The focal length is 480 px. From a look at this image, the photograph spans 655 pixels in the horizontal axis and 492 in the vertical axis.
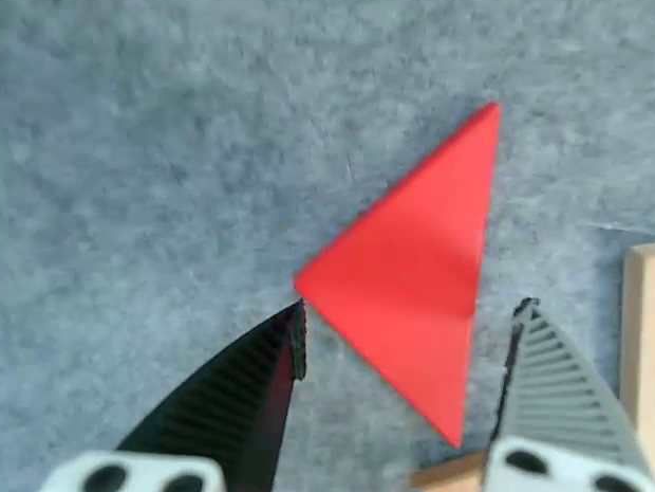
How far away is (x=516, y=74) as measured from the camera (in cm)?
11.3

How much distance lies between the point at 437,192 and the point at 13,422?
0.477 ft

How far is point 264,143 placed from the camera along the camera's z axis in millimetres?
119

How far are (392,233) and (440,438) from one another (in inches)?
2.64

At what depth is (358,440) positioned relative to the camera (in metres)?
0.144

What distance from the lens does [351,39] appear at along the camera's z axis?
0.112 metres

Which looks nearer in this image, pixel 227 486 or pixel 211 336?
pixel 227 486

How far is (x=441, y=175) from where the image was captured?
114 millimetres

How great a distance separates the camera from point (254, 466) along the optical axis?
0.285ft

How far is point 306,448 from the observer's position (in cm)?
14.6

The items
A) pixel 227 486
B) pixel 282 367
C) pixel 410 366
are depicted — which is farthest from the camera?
pixel 410 366

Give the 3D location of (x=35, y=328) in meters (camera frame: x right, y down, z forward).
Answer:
(-0.084, 0.024, 0.138)

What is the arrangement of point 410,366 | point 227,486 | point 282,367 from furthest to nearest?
point 410,366, point 282,367, point 227,486

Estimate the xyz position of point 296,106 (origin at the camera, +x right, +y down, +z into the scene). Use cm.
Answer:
(-0.8, -3.4, 11.6)

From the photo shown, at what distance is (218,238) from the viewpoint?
0.418 feet

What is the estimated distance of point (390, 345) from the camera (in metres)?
0.127

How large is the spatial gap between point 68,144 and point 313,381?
91mm

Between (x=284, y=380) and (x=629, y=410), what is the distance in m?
0.097

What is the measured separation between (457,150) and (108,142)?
86 millimetres

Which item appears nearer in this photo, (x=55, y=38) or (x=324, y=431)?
(x=55, y=38)

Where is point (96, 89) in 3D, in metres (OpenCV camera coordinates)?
(-0.056, -0.038, 0.117)

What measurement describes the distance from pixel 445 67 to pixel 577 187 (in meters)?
0.045

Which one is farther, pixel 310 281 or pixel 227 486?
pixel 310 281
